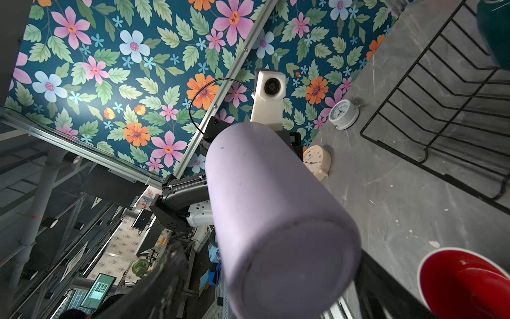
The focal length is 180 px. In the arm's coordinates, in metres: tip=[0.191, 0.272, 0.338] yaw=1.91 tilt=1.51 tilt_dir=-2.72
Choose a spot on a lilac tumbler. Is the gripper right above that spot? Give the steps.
Lilac tumbler: at (287, 233)
Where the gripper would land: (264, 255)
Error right in the image ≈ 0.035 m
Error up in the image ≈ -0.013 m, after correcting for the viewing angle (in raw pixels, the point is above the landing spot)
Image right, in the arm's axes = (cos(yaw), sin(yaw)) = (cos(1.91), sin(1.91)) = (-0.333, 0.943)
Image up, in the arm's axes = (-sin(yaw), cos(yaw)) = (-0.943, -0.333)
Move = error right × image right + error up × image up = 0.035 × (-0.333, 0.943) + (-0.013) × (-0.943, -0.333) = (0.001, 0.037) m
Target = tip + move = (0.191, 0.272) + (0.001, 0.037) = (0.192, 0.309) m
Distance to move = √(0.001² + 0.037²) = 0.037 m
Lined up (within 0.02 m)? 0.037 ≥ 0.02, so no
